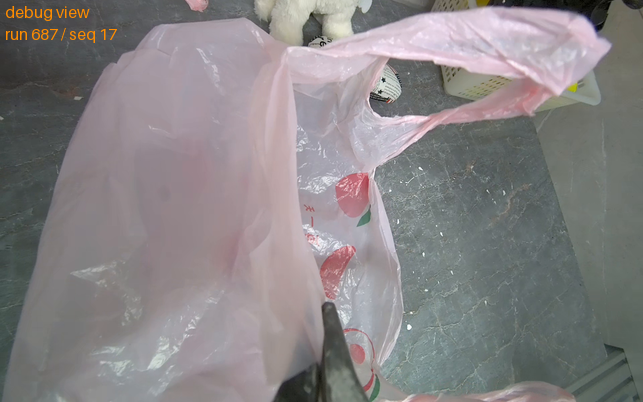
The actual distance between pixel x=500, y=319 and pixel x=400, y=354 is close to 20.4 centimetres.
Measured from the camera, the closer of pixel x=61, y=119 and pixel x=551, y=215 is pixel x=61, y=119.
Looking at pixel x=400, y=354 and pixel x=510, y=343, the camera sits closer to pixel x=400, y=354.
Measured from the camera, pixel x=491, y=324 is 36.2 centimetres away.
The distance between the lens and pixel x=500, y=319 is 37.0 centimetres.
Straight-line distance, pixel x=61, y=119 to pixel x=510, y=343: 66.3 centimetres.
